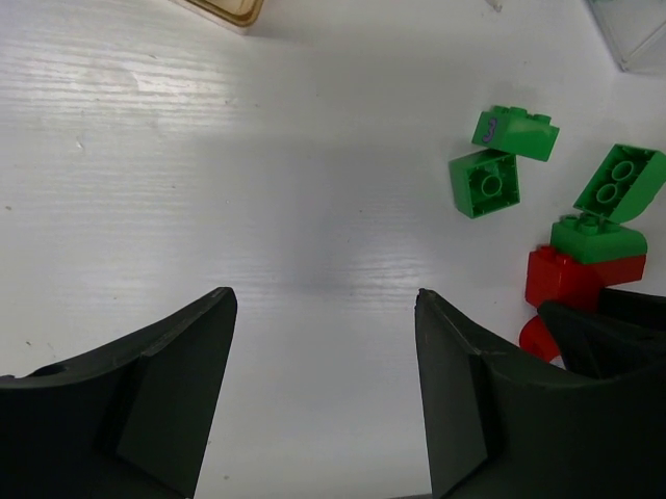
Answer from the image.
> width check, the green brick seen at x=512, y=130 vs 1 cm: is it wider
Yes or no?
Yes
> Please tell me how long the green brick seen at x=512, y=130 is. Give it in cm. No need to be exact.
4 cm
